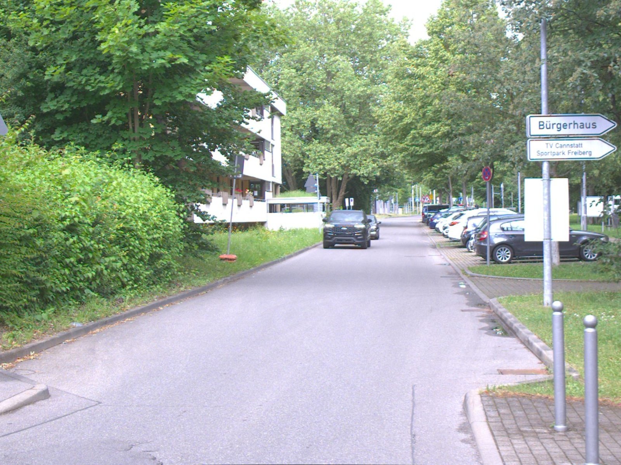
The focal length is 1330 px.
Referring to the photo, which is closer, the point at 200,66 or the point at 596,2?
the point at 596,2

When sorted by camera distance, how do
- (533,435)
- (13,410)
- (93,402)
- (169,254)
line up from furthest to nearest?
(169,254)
(93,402)
(13,410)
(533,435)

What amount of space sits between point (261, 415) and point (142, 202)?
40.9 ft

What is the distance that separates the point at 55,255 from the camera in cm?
1726

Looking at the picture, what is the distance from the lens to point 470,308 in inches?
935

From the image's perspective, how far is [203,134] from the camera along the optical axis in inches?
1143

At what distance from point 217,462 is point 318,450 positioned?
77 centimetres

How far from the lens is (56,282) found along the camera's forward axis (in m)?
17.3

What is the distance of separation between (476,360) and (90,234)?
21.6 ft

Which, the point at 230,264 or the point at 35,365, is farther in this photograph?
the point at 230,264

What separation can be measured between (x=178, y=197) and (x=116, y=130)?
3.77 meters

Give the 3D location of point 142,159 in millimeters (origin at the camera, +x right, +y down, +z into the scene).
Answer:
(-3557, -1542, 28164)

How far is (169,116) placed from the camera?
28.0 meters

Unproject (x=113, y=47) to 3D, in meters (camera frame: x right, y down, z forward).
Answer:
(-3.83, -3.57, 25.81)

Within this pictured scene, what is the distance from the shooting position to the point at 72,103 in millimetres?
28222

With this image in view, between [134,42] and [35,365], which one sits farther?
[134,42]

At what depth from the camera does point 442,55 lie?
2360 inches

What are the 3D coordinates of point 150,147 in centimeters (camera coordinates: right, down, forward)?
(-342, -179, 2827)

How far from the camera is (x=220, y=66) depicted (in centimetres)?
3111

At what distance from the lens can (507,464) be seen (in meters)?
8.47

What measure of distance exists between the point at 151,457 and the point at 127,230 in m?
11.9

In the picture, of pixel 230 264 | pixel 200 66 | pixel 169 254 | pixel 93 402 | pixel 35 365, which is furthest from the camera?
pixel 230 264

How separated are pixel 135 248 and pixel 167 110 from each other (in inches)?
326
